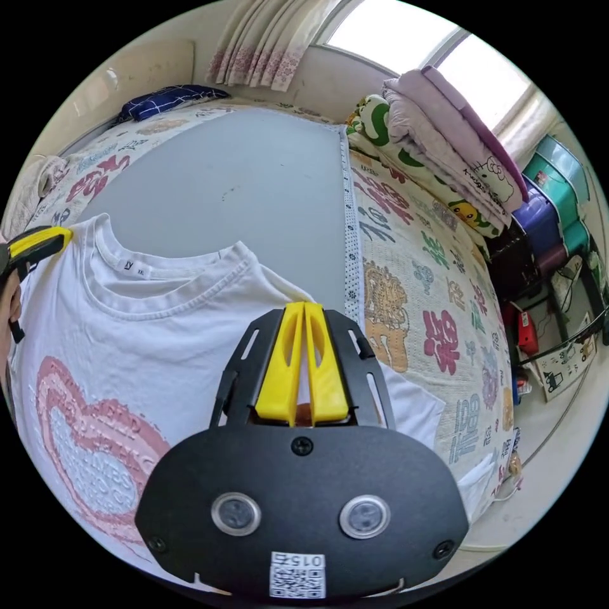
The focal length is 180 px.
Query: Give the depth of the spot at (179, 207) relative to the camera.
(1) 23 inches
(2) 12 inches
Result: 2
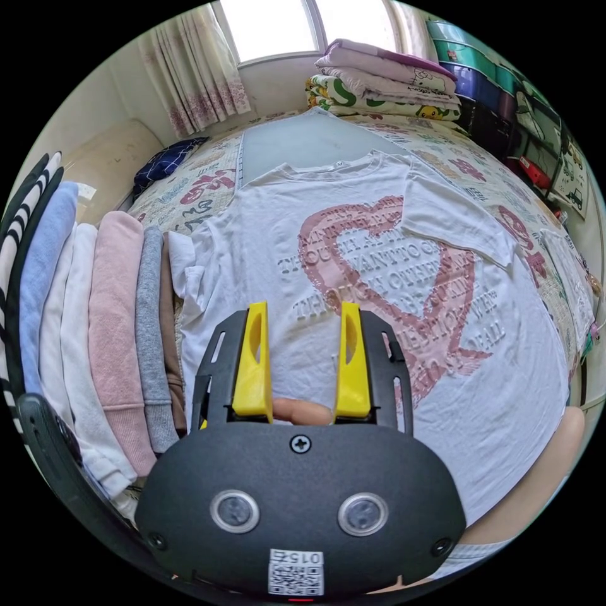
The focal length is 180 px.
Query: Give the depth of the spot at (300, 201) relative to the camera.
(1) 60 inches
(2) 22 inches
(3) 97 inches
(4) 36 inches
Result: 2
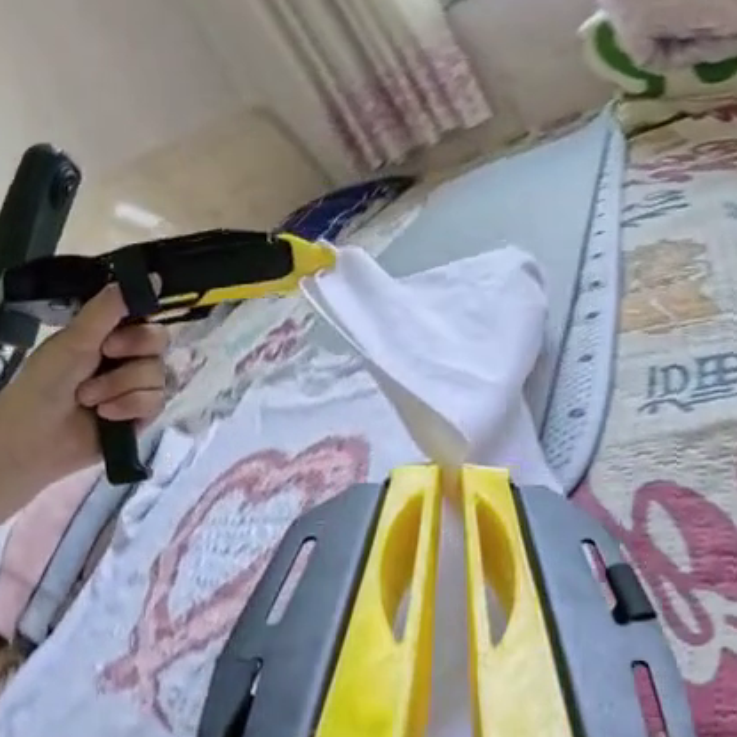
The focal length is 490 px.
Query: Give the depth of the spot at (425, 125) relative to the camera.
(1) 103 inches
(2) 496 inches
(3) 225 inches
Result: 1
